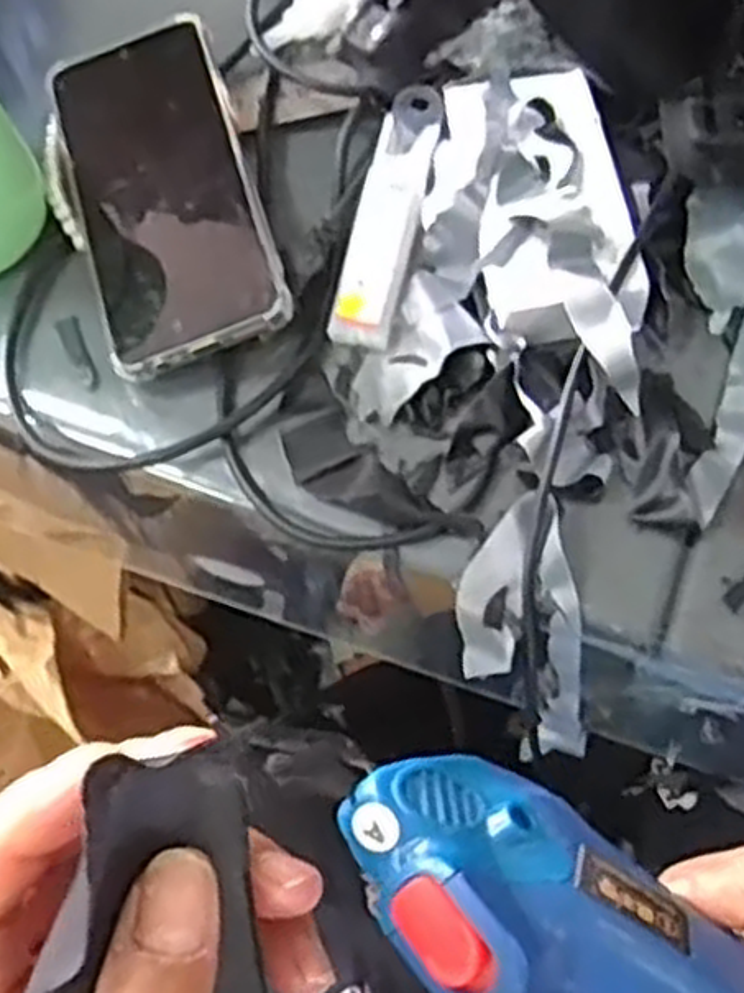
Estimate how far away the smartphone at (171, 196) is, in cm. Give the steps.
Opposite edges: (104, 48), (208, 351)
Physical size across the view ≈ 13.7 cm
Size in pixels = √((208 − 104)² + (351 − 48)²) = 320 px
Focal length ≈ 1110 px
Distance from the camera = focal length × physical size ÷ size in pixels = 1110 × 13.7 ÷ 320 = 47.5 cm
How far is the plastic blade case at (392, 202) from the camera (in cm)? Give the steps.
Opposite edges: (421, 86), (355, 346)
Physical size across the view ≈ 11.7 cm
Size in pixels = √((421 − 355)² + (346 − 86)²) = 268 px
Distance from the camera = focal length × physical size ÷ size in pixels = 1110 × 11.7 ÷ 268 = 48.5 cm
